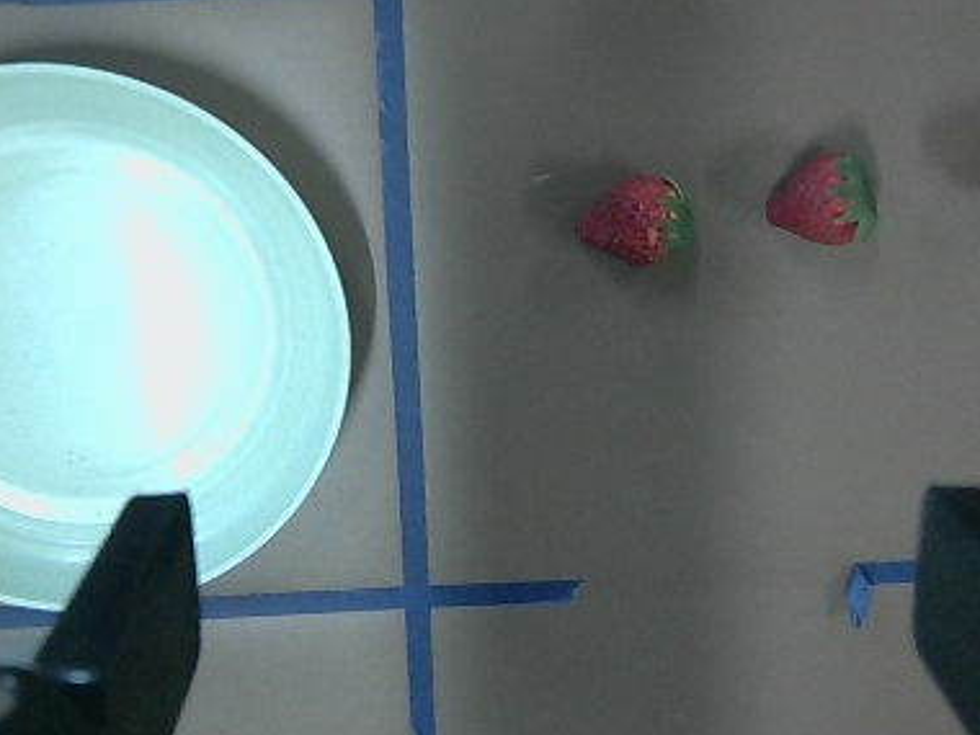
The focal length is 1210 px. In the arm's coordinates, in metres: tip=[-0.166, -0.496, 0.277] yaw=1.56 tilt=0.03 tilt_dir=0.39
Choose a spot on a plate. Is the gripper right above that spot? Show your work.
Plate: pixel (52, 300)
Going straight down, the gripper lands at: (506, 167)
Error right in the image: about -0.160 m
Error up in the image: about -0.045 m
Image right, in the arm's axes = (cos(yaw), sin(yaw)) = (cos(1.56), sin(1.56)) = (0.011, 1.000)
Image up, in the arm's axes = (-sin(yaw), cos(yaw)) = (-1.000, 0.011)
Move = error right * image right + error up * image up = -0.160 * (0.011, 1.000) + (-0.045) * (-1.000, 0.011) = (0.043, -0.160) m
Goal = tip + move = (-0.166, -0.496) + (0.043, -0.160) = (-0.123, -0.656) m
Distance to move = sqrt(0.043^2 + (-0.160)^2) = 0.166 m
Lined up (within 0.02 m)? 0.166 >= 0.02, so no
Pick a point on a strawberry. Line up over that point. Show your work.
Strawberry: pixel (638, 223)
Going straight down, the gripper lands at: (506, 167)
Error right in the image: about 0.043 m
Error up in the image: about -0.016 m
Image right, in the arm's axes = (cos(yaw), sin(yaw)) = (cos(1.56), sin(1.56)) = (0.011, 1.000)
Image up, in the arm's axes = (-sin(yaw), cos(yaw)) = (-1.000, 0.011)
Move = error right * image right + error up * image up = 0.043 * (0.011, 1.000) + (-0.016) * (-1.000, 0.011) = (0.016, 0.043) m
Goal = tip + move = (-0.166, -0.496) + (0.016, 0.043) = (-0.150, -0.453) m
Distance to move = sqrt(0.016^2 + 0.043^2) = 0.046 m
Lined up already (within 0.02 m)? 0.046 >= 0.02, so no
